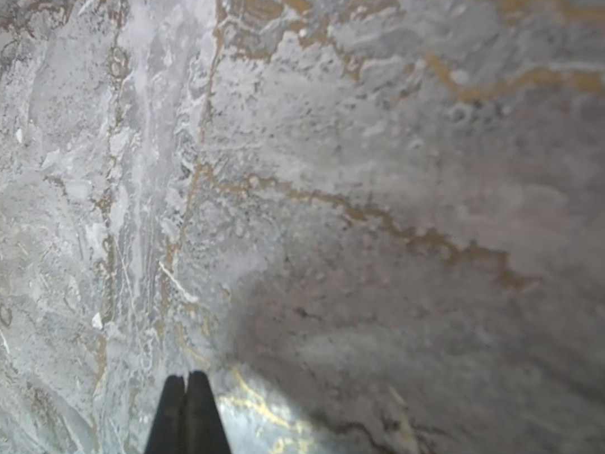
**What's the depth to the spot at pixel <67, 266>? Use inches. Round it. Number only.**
5

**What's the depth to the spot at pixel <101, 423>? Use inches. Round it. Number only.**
5

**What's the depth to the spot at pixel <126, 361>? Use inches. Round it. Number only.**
5

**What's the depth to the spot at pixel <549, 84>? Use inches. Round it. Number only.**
3

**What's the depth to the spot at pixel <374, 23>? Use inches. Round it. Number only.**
3

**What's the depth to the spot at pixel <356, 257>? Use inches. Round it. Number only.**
4

